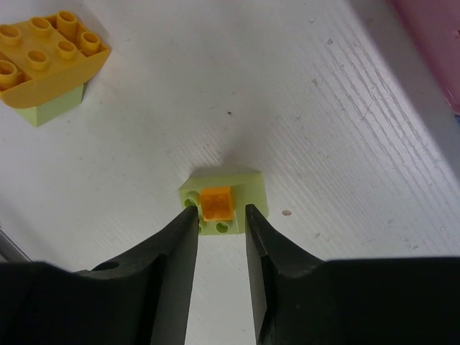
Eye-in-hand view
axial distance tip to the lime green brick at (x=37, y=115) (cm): 3.9
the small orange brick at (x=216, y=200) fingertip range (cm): 0.6
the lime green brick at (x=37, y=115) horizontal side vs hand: left
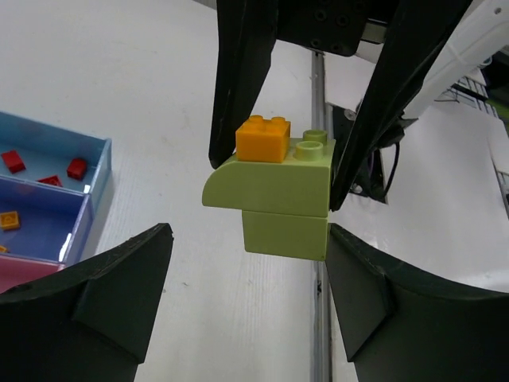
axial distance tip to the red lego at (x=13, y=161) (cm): 17.7
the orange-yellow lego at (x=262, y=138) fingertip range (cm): 5.8
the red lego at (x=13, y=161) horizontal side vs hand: left
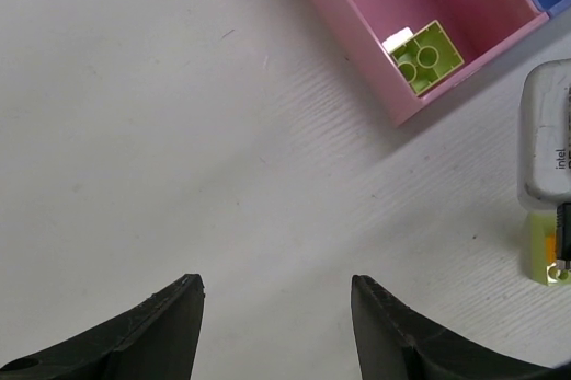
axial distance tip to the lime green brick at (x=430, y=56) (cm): 16.9
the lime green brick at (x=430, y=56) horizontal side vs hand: right
